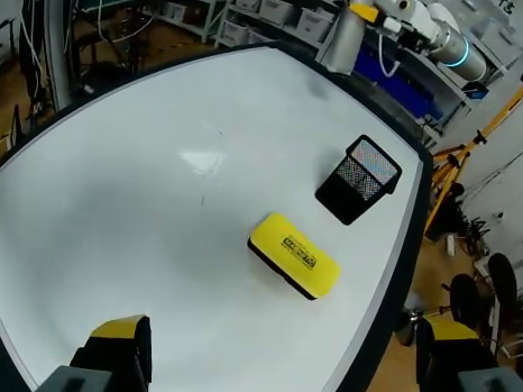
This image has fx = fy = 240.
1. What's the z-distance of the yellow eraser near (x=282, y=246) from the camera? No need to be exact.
27 cm
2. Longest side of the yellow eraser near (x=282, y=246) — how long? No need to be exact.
11 cm
